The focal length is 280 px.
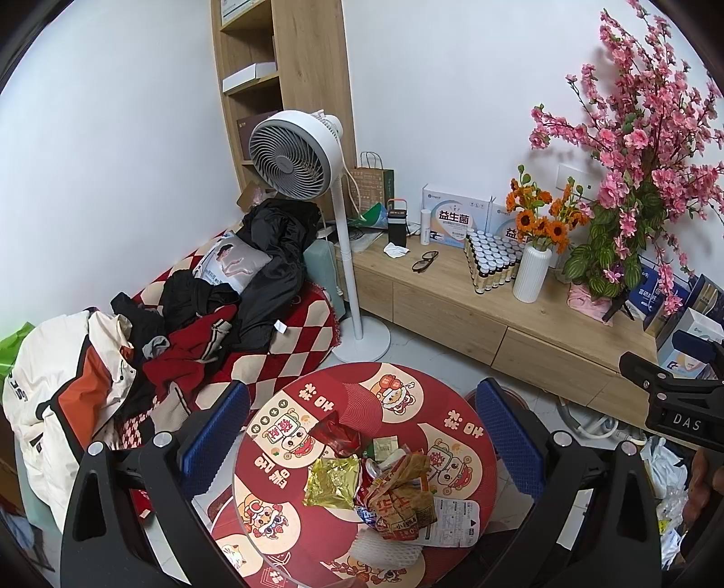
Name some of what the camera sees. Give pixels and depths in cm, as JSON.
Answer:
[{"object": "red wrapper", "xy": [337, 434], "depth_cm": 54.2}, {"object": "white standing fan", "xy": [348, 260], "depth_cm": 104.5}, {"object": "round red table", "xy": [362, 403], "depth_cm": 63.9}, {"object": "crumpled orange snack bag", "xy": [401, 495], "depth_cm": 39.2}, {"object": "gold foil wrapper", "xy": [331, 482], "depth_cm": 44.3}, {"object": "white printed packet", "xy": [453, 518], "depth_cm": 39.5}]

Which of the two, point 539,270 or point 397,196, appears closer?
point 539,270

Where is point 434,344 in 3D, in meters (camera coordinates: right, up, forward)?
(0.356, -0.214, 1.298)

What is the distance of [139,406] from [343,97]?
149.7 centimetres

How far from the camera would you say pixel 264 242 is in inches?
38.32

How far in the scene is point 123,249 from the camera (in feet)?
2.838

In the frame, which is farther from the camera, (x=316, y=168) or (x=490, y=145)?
(x=490, y=145)

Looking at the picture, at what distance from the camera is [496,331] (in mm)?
834

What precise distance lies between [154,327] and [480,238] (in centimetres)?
124.0

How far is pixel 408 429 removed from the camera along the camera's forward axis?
57.7 centimetres

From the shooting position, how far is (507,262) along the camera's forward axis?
2.759ft

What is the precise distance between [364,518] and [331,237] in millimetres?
1077

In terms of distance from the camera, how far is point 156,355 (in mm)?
754

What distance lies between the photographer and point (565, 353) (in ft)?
2.267

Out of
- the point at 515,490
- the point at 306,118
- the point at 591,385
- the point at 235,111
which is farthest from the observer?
the point at 235,111

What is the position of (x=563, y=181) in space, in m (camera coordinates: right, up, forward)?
(0.733, 0.430, 0.735)

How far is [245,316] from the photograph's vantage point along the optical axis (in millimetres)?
919

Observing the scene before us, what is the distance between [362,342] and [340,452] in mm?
804
